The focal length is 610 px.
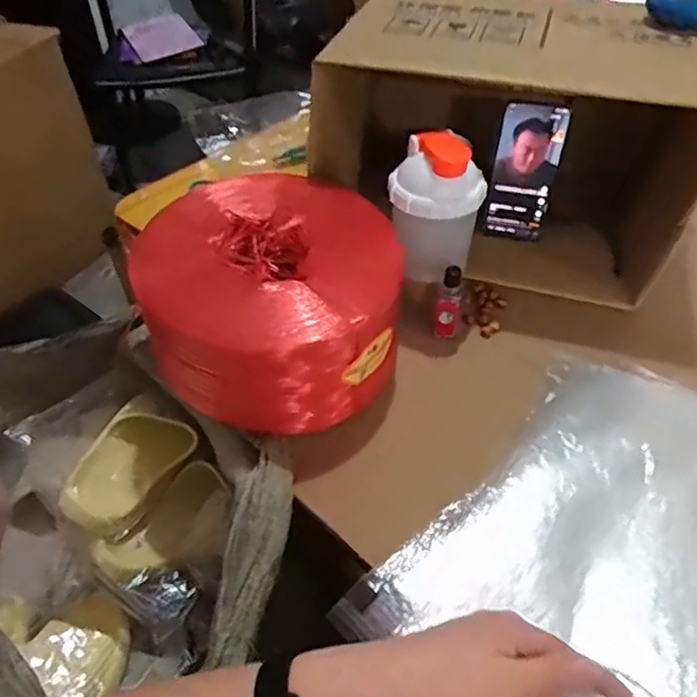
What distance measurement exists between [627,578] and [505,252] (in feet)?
1.386

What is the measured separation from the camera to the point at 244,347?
547mm

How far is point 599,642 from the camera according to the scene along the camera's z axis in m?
0.454

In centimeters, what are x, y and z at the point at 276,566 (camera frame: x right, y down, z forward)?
(-6.0, 17.8, 49.6)

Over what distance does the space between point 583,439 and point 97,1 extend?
2.389 metres

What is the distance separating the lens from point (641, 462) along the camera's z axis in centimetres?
54.8

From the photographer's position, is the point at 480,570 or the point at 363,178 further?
the point at 363,178

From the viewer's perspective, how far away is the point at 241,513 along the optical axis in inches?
20.81

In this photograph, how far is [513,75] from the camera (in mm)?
654

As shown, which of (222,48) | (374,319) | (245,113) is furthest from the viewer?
(222,48)

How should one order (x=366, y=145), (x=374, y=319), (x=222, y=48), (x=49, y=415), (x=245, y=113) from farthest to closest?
1. (x=222, y=48)
2. (x=245, y=113)
3. (x=366, y=145)
4. (x=49, y=415)
5. (x=374, y=319)

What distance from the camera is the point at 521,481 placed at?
537mm

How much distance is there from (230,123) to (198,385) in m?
0.610

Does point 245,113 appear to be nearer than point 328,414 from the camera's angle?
No

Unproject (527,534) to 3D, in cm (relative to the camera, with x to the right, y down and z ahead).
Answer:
(14.8, 15.4, 51.0)

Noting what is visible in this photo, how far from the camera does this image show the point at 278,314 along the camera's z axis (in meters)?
0.557

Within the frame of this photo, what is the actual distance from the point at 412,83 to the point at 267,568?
0.675 m

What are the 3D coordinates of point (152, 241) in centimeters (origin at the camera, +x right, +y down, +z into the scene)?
(-20.1, -11.0, 61.0)

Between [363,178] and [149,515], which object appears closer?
[149,515]

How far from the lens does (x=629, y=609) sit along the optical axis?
471 mm

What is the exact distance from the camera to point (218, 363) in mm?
572

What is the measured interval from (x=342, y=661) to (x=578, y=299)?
21.97 inches

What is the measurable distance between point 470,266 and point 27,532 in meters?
0.667
